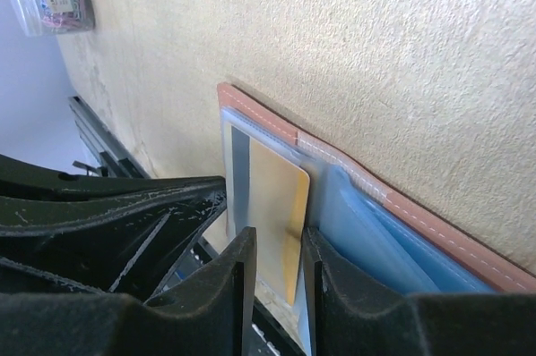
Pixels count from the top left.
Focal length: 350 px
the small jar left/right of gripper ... left
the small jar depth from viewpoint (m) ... 0.295
